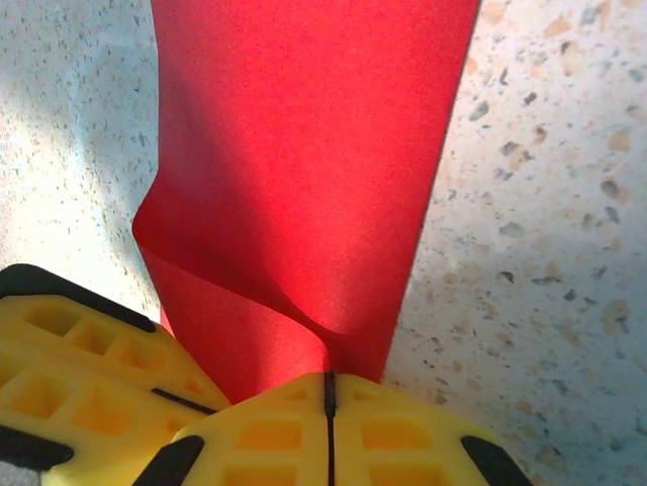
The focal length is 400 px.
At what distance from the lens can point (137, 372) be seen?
0.093 m

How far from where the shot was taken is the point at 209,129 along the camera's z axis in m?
0.109

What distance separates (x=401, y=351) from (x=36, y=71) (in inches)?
8.15

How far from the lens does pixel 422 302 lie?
8.1cm

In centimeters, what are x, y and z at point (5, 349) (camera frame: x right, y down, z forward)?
(-6.5, 2.1, 8.0)

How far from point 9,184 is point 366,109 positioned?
0.273 m

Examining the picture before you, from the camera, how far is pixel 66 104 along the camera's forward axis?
0.557 feet

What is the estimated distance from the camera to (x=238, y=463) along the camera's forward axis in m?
0.057

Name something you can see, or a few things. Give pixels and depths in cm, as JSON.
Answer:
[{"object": "red paper sheet", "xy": [303, 151], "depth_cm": 9.1}]

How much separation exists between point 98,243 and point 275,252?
11.8cm

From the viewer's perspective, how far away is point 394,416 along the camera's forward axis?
70 millimetres

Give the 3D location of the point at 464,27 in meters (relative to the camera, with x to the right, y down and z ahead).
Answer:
(0.023, -0.036, 0.064)

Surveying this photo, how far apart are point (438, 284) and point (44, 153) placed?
21.1 cm

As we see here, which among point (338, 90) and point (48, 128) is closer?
point (338, 90)

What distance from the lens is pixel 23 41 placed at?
0.604 feet

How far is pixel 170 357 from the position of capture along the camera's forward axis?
104mm

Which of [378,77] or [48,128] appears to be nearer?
[378,77]
